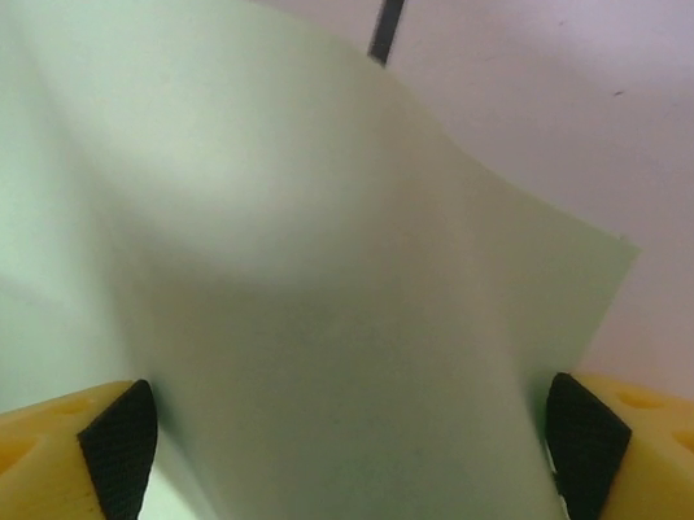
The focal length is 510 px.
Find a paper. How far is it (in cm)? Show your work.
Position in the image: (188, 195)
Opposite edges: (172, 477), (298, 21)
Size in pixels = sqrt((298 - 172)**2 + (477 - 21)**2) = 473 px
Actual size ~ 9.5 cm
Distance = focal length * actual size / size in pixels = 510 * 9.5 / 473 = 10.2 cm
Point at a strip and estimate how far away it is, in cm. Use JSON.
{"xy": [393, 17], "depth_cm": 9.3}
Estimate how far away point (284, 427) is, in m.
0.100
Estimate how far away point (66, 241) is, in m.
0.106
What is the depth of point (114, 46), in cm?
10.1
